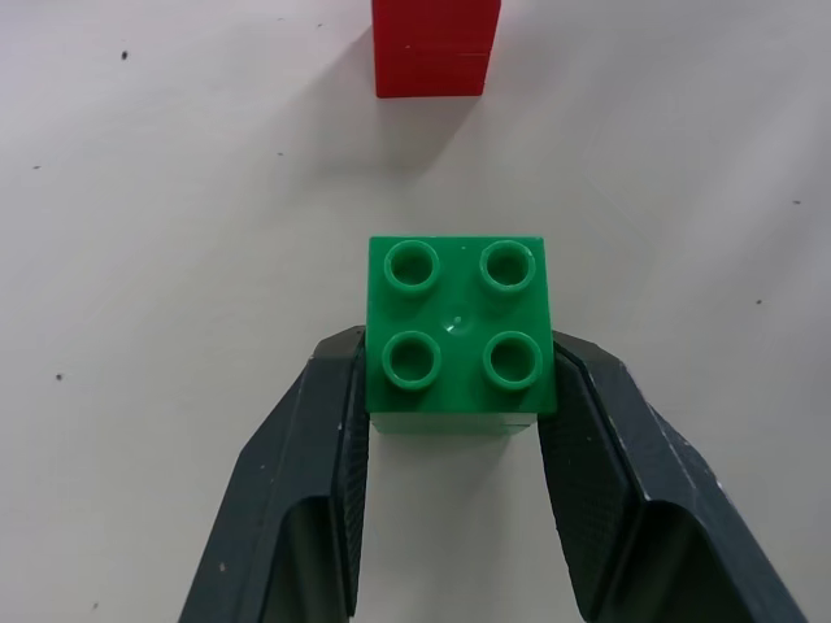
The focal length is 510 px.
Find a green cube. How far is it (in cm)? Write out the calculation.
Position in the image: (460, 347)
Endpoints: (366, 334), (551, 334)
Span in the image = 551 - 366 = 185 px
Actual span ~ 3.1 cm
Distance from the camera = focal length * actual span / span in the image = 510 * 3.1 / 185 = 8.5 cm
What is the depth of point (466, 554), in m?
0.10
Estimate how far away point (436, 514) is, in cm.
10.1
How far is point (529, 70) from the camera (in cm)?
15.0
